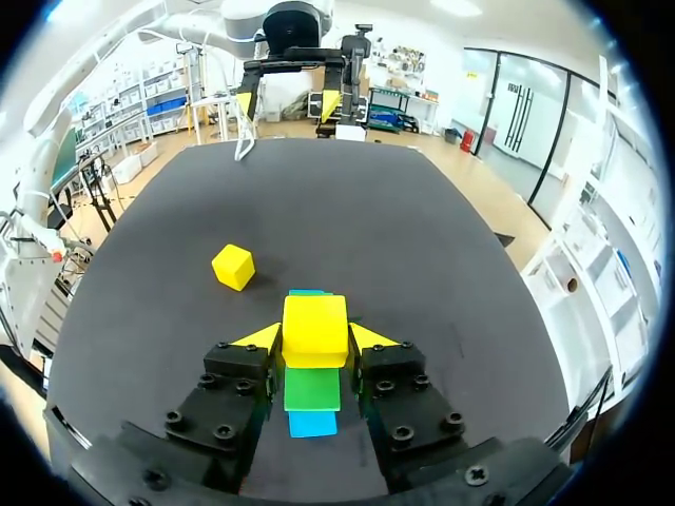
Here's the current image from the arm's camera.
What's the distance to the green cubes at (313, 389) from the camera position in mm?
103mm
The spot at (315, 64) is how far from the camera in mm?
222mm
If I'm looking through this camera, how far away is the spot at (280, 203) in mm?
319mm
